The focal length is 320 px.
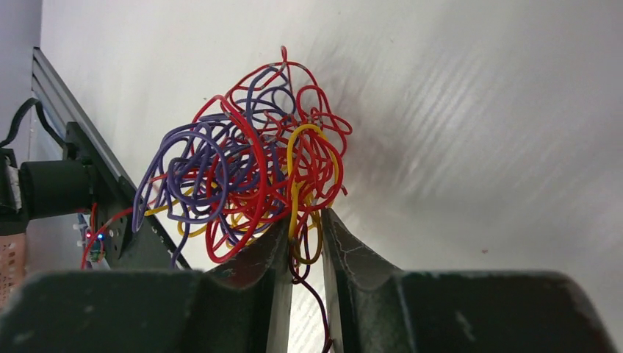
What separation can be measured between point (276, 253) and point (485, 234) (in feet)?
0.291

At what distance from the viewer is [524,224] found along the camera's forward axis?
11.9 cm

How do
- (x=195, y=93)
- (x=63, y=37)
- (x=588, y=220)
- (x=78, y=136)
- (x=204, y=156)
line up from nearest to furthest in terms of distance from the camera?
1. (x=588, y=220)
2. (x=204, y=156)
3. (x=195, y=93)
4. (x=78, y=136)
5. (x=63, y=37)

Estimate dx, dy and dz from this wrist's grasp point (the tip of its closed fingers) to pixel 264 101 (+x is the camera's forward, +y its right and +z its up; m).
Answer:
(0.033, -0.024, 0.061)

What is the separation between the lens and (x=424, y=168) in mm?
141

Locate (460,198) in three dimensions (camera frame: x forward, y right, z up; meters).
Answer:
(0.132, 0.063, -0.009)

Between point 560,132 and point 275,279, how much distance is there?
0.358 ft

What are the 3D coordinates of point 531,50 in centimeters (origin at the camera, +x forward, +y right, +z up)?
(11.3, 8.0, 4.6)

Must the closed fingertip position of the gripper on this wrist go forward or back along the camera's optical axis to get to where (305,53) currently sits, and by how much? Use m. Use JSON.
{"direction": "forward", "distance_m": 0.026}

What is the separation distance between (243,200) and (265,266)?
64 millimetres

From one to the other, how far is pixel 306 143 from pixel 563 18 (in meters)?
0.102

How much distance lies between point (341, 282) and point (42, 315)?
50mm

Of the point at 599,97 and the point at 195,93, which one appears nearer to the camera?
the point at 599,97

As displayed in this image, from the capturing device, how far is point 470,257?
132 mm

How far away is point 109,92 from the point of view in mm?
347

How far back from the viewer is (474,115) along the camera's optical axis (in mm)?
126

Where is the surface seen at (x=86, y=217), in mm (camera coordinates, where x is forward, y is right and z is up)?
(418, -297, -53)

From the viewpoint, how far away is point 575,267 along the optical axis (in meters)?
0.111

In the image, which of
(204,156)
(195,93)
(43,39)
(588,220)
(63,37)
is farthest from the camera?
(43,39)

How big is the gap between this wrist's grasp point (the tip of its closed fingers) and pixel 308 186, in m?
0.018

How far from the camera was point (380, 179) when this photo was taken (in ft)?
0.505

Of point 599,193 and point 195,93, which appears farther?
point 195,93

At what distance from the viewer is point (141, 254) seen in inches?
12.66

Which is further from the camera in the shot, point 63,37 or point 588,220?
point 63,37

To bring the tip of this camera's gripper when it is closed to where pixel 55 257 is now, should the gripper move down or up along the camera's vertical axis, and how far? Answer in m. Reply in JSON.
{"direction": "down", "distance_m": 0.119}

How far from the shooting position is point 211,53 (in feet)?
0.749

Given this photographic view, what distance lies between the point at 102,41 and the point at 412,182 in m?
0.373
